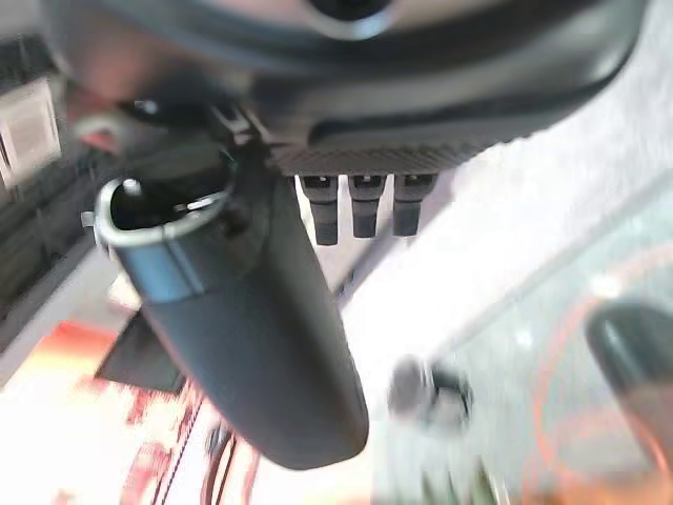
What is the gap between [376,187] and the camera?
13.2cm

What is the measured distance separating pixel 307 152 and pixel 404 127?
18 mm

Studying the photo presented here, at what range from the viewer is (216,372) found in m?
0.06

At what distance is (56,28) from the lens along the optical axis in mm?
41

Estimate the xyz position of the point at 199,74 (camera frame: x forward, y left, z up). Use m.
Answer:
(0.044, 0.018, 0.025)

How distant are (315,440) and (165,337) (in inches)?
1.95

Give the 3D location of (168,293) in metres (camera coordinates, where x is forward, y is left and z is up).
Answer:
(0.050, 0.026, -0.005)

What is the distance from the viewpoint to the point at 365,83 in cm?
4.4

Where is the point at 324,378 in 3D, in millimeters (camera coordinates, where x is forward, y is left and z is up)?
(76, 2, -28)

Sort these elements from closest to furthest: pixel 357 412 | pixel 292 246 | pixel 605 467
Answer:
pixel 292 246
pixel 357 412
pixel 605 467

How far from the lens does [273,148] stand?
0.183 feet

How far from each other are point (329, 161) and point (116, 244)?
0.134 ft

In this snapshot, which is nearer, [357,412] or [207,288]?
[207,288]

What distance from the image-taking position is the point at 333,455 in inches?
3.60

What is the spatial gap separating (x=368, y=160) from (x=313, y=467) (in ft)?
0.28

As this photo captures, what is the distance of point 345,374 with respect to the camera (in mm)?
84

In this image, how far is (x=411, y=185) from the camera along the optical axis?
12.2cm

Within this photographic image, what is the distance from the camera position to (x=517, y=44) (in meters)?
0.04

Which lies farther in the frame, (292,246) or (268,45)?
(292,246)

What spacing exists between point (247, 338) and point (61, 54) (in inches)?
1.97

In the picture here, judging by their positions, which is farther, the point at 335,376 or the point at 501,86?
the point at 335,376

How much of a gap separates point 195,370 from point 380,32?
6.3cm

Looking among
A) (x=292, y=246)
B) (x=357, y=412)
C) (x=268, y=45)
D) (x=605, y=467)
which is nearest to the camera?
(x=268, y=45)
